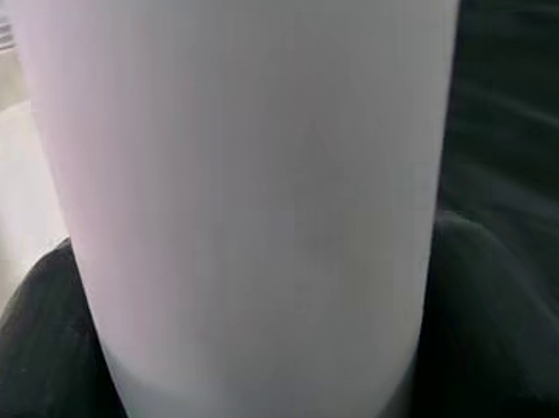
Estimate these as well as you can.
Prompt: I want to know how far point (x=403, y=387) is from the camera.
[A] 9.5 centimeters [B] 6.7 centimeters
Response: B

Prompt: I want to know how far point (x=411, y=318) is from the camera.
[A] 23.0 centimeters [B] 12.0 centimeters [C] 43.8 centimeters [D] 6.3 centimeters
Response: D

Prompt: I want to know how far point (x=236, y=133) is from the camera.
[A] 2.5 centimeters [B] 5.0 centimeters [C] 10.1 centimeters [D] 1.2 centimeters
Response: B

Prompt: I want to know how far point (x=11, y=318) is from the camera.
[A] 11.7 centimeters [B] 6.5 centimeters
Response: B

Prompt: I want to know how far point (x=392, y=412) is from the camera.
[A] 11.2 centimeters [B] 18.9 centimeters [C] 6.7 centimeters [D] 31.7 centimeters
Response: C

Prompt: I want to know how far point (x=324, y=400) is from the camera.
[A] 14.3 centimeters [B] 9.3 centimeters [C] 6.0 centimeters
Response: C

